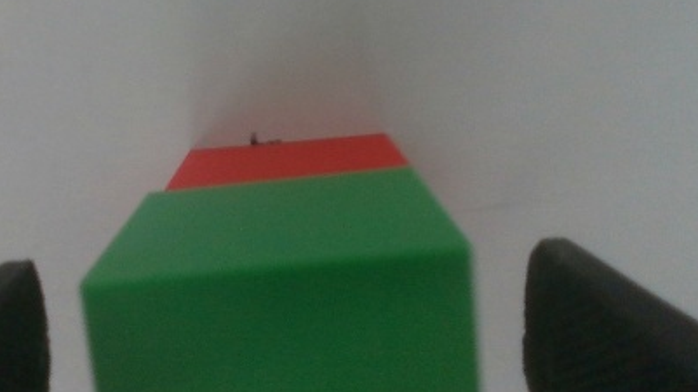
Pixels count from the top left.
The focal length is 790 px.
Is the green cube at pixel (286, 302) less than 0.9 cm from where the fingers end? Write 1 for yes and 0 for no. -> 0
